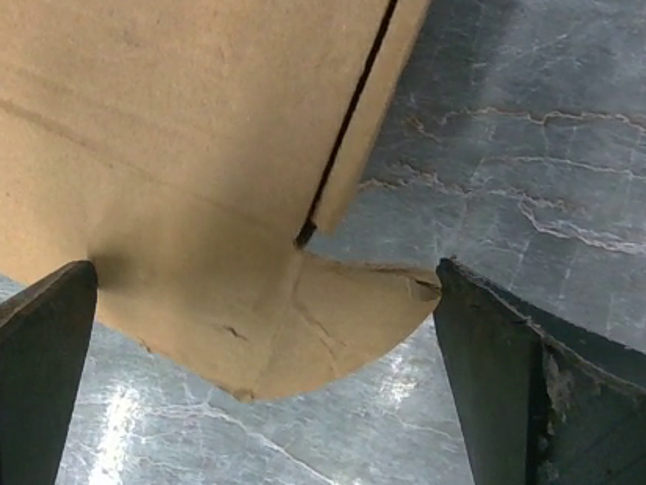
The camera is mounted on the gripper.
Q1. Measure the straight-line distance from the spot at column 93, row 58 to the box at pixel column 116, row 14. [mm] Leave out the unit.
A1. 11

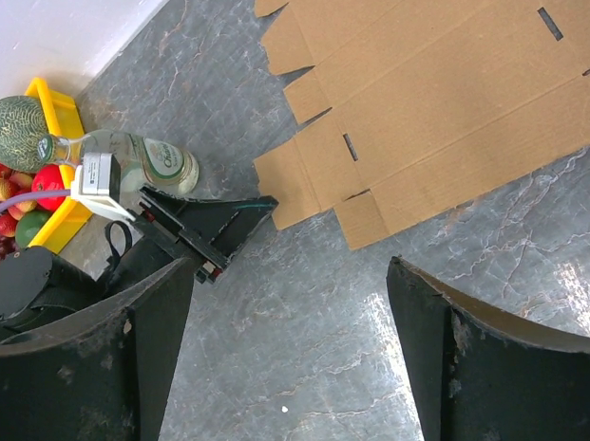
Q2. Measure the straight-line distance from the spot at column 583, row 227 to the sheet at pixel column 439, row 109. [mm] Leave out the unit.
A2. 139

